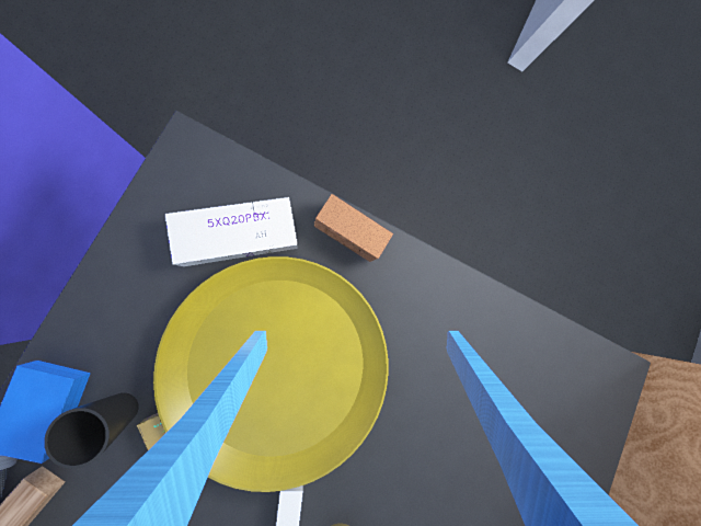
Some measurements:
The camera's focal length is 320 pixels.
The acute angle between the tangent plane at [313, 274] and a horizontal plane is 40 deg.
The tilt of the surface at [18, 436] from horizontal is 0 deg.
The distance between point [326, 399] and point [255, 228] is 22.6 centimeters.
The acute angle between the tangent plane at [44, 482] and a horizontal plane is 90 deg.
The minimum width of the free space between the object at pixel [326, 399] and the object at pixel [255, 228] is 0.8 centimeters.
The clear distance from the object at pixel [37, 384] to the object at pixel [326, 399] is 7.8 centimeters.
